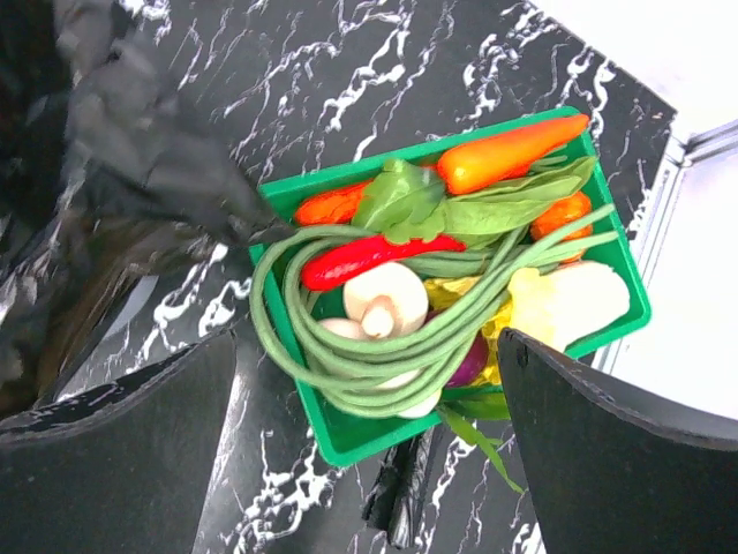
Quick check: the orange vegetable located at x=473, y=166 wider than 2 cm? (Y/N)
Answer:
Y
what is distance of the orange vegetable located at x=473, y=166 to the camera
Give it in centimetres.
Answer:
The camera is 42.0 cm from the orange vegetable located at x=473, y=166.
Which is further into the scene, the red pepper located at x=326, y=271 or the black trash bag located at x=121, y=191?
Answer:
The red pepper lies farther out.
